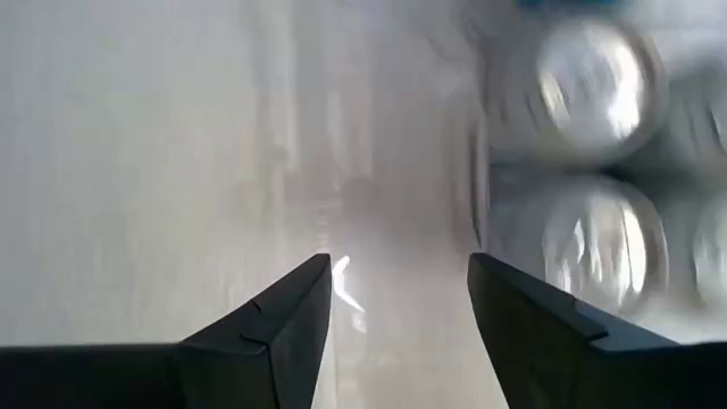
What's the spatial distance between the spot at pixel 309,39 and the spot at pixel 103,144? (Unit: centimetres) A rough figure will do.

roughly 17 cm

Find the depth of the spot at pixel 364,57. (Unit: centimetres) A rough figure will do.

The camera is 28 cm from the spot at pixel 364,57.

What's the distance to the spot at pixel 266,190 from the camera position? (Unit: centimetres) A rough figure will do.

The depth is 28 cm.

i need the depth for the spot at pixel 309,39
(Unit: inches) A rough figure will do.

Close to 11 in.

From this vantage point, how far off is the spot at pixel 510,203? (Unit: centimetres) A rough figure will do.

It's 26 cm away.

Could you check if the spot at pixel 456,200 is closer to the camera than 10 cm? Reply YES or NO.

NO

